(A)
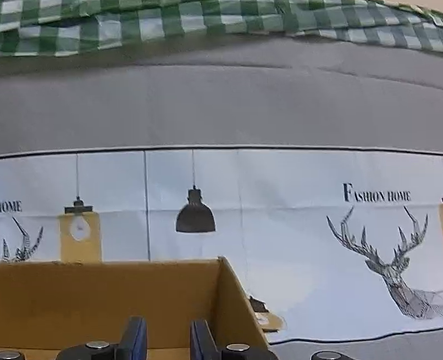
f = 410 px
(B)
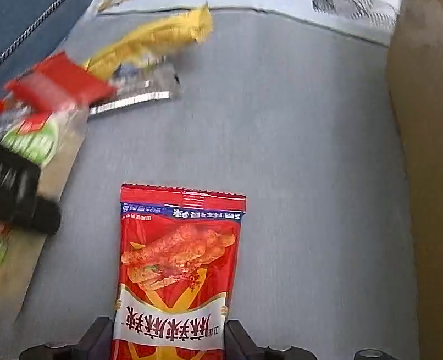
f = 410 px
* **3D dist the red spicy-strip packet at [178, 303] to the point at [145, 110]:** 17.4 centimeters
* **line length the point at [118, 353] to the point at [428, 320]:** 13.9 centimeters
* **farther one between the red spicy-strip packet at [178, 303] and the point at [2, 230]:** The point at [2, 230]
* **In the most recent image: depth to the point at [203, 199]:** 16.8 centimeters
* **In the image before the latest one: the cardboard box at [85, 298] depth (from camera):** 35.2 centimeters
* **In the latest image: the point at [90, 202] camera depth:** 22.8 centimeters
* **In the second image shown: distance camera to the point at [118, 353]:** 12.5 centimeters
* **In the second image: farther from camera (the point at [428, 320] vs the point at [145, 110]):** The point at [145, 110]
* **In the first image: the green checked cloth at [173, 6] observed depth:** 58.7 centimeters
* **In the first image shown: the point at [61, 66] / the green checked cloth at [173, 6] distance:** 18.9 centimeters
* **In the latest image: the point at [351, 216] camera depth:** 22.1 centimeters
